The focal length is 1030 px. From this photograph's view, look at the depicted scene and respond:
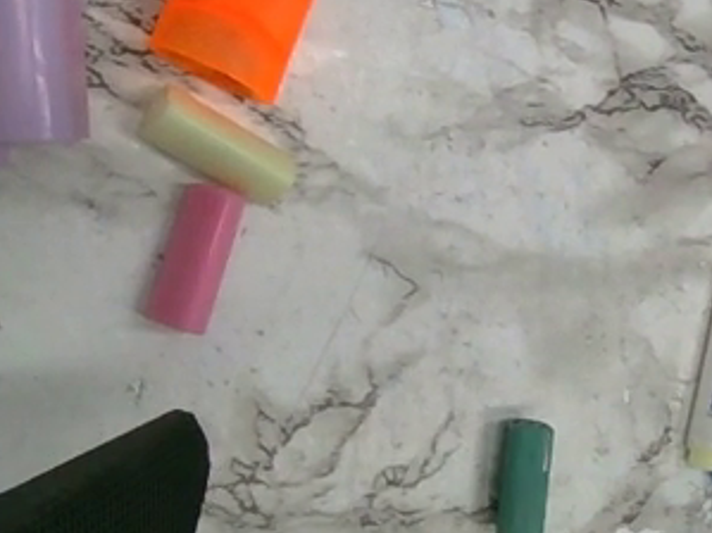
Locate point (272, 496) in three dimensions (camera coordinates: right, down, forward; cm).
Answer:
(-1.8, 5.3, 24.4)

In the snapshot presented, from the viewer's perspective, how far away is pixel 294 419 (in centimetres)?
24.4

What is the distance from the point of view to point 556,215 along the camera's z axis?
10.69 inches

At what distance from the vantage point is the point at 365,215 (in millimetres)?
246

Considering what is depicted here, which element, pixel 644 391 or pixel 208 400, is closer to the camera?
pixel 208 400

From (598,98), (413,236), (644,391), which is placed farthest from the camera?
(644,391)

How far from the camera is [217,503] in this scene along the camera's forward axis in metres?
0.238

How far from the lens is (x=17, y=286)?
0.705 feet

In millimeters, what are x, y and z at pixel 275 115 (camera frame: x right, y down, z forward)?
(-16, -33, 234)

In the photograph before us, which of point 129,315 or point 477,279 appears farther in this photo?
point 477,279

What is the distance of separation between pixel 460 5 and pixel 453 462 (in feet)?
0.376

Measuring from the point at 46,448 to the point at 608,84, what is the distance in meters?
0.164

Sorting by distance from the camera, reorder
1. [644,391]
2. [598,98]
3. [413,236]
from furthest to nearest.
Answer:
[644,391] → [598,98] → [413,236]

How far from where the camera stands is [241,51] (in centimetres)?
21.4

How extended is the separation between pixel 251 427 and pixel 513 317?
0.243 feet

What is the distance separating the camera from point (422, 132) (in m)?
0.251

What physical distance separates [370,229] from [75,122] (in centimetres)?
7.4

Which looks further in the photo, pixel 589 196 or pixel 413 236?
pixel 589 196

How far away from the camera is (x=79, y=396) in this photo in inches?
8.76

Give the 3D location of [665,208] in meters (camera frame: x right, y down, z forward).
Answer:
(0.089, -0.017, 0.289)

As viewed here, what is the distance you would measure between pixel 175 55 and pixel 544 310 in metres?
0.116

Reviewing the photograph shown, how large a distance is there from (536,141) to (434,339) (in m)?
0.058

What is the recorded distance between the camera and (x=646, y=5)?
27.7 cm
